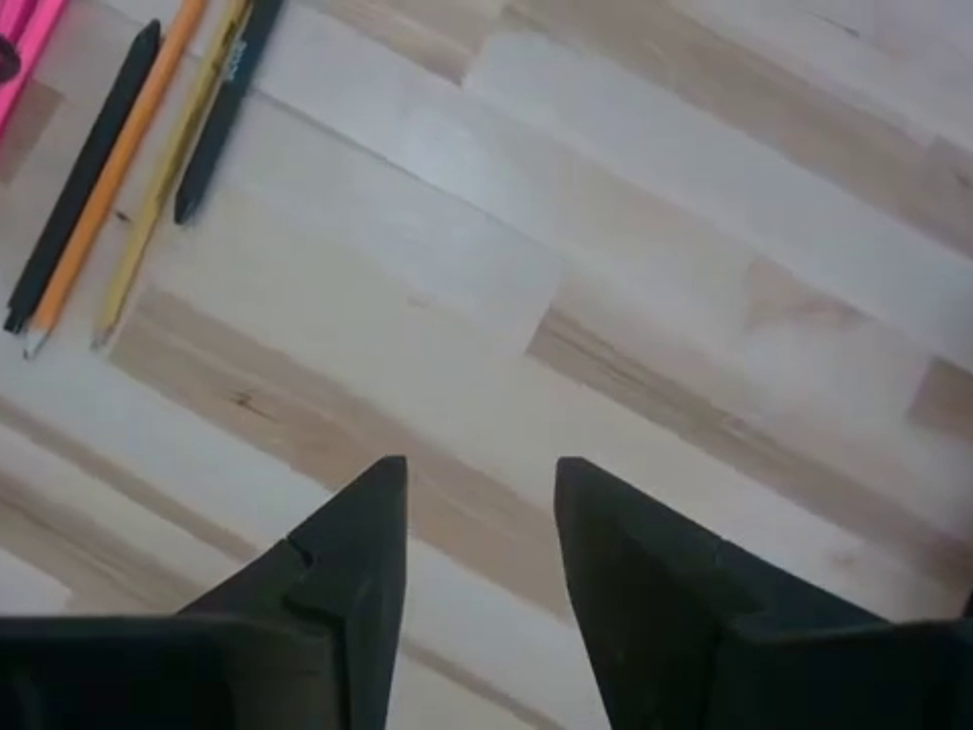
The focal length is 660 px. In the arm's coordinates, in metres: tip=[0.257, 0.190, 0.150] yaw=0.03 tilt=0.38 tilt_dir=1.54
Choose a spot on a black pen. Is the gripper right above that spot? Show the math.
Black pen: at (246, 53)
Where the gripper would land: (437, 420)
Error right in the image ~ -0.081 m
Error up in the image ~ 0.157 m
Image right, in the arm's axes = (cos(yaw), sin(yaw)) = (cos(0.03), sin(0.03)) = (1.000, 0.030)
Image up, in the arm's axes = (-sin(yaw), cos(yaw)) = (-0.030, 1.000)
Move = error right * image right + error up * image up = -0.081 * (1.000, 0.030) + 0.157 * (-0.030, 1.000) = (-0.086, 0.155) m
New position = tip + move = (0.257, 0.190) + (-0.086, 0.155) = (0.171, 0.345) m
Distance to move = sqrt((-0.086)**2 + 0.155**2) = 0.177 m
Lined up (within 0.02 m)? 0.177 >= 0.02, so no
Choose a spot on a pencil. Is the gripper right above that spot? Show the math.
Pencil: at (124, 155)
Where the gripper would land: (437, 420)
Error right in the image ~ -0.133 m
Error up in the image ~ 0.112 m
Image right, in the arm's axes = (cos(yaw), sin(yaw)) = (cos(0.03), sin(0.03)) = (1.000, 0.030)
Image up, in the arm's axes = (-sin(yaw), cos(yaw)) = (-0.030, 1.000)
Move = error right * image right + error up * image up = -0.133 * (1.000, 0.030) + 0.112 * (-0.030, 1.000) = (-0.136, 0.108) m
New position = tip + move = (0.257, 0.190) + (-0.136, 0.108) = (0.121, 0.298) m
Distance to move = sqrt((-0.136)**2 + 0.108**2) = 0.174 m
Lined up (within 0.02 m)? 0.174 >= 0.02, so no
